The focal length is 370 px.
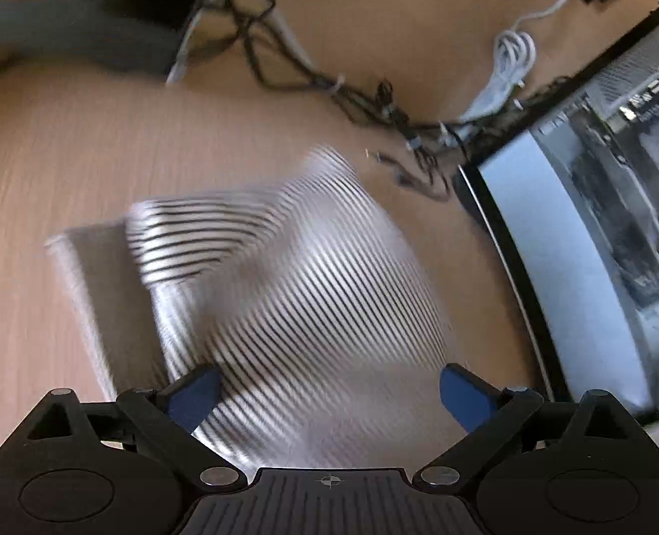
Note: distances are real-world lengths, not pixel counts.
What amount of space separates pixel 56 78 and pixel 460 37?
38.1 centimetres

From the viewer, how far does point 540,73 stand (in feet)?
1.187

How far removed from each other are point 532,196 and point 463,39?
0.622 ft

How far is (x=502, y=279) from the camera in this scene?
39.1cm

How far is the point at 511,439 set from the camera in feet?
0.224

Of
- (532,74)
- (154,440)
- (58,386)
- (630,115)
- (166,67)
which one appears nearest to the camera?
(154,440)

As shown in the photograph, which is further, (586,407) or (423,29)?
(423,29)

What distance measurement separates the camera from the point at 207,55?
27.2cm

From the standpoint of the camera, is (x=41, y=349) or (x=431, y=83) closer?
(x=41, y=349)

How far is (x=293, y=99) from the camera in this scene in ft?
1.028

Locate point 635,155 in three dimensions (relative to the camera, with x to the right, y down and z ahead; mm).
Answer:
(321, -120, 274)

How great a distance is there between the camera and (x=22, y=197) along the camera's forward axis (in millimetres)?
138

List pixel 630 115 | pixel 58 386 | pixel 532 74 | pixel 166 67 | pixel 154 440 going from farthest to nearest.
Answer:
pixel 532 74, pixel 630 115, pixel 166 67, pixel 58 386, pixel 154 440

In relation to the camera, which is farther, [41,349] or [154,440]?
[41,349]

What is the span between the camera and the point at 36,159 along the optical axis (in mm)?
150

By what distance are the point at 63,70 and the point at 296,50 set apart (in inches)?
8.13

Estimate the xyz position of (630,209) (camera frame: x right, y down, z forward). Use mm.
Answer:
(311, -62, 285)

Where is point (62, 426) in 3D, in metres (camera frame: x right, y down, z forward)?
(-0.070, 0.041, 0.071)

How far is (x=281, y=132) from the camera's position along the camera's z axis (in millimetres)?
283

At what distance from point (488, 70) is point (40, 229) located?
460mm

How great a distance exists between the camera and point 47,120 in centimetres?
16.2

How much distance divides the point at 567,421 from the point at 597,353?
278 millimetres

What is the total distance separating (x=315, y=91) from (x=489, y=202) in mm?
229
